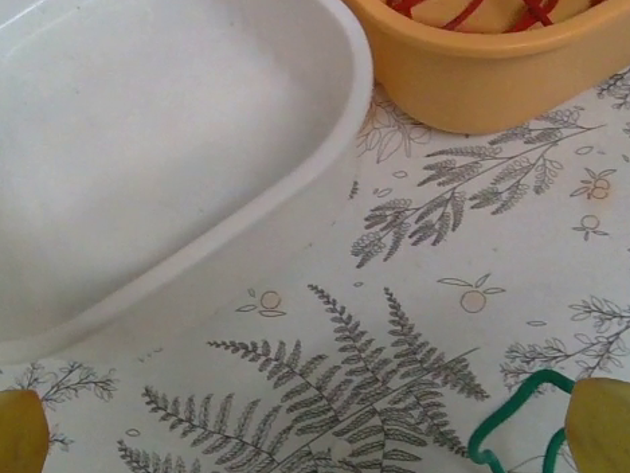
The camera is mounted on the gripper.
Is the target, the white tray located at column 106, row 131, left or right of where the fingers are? Confirmed: left.
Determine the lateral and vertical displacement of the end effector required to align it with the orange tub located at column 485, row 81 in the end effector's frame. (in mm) Go 58 millimetres right and 39 millimetres up.
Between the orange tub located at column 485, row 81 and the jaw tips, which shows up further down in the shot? In the shot, the jaw tips appear further down.
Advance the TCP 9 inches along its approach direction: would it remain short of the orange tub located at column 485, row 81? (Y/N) N
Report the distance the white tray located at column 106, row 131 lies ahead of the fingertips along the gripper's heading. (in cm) Still 17.2 centimetres.
